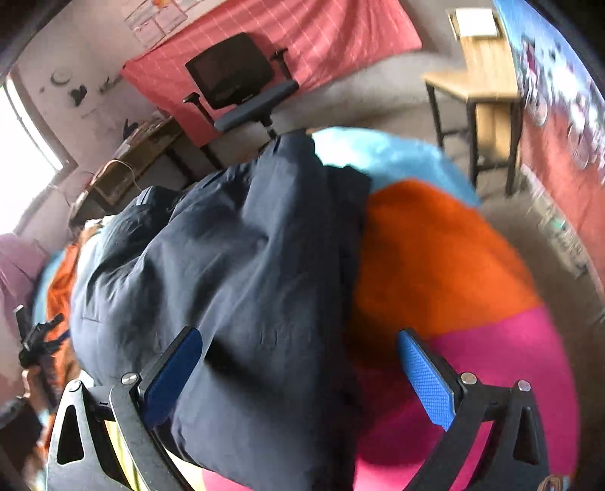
- pixel column 435, row 223 depth: 187 mm.
- depth reading for pixel column 401, row 122: 1199 mm.
- spatial distance pixel column 407, row 206 to pixel column 435, row 223: 36 mm.
- point-to-point distance pixel column 270, row 396–pixel column 154, row 279: 124 mm.
- range to pixel column 270, row 396: 84 mm.
- depth to pixel column 407, row 206: 210 mm.
